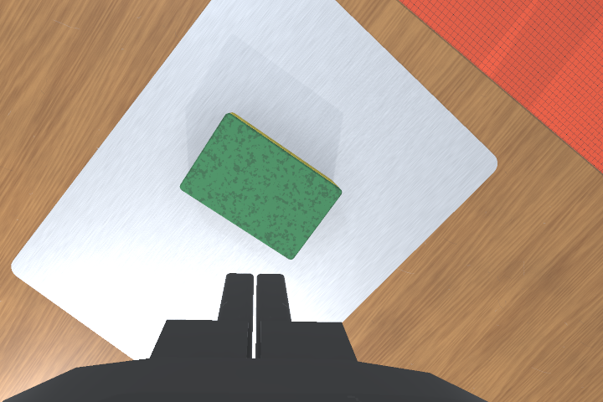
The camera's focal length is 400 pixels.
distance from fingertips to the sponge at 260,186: 173 millimeters
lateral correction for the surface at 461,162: right
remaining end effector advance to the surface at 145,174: 213 millimeters
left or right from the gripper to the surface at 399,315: right
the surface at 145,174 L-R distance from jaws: 94 millimeters to the left
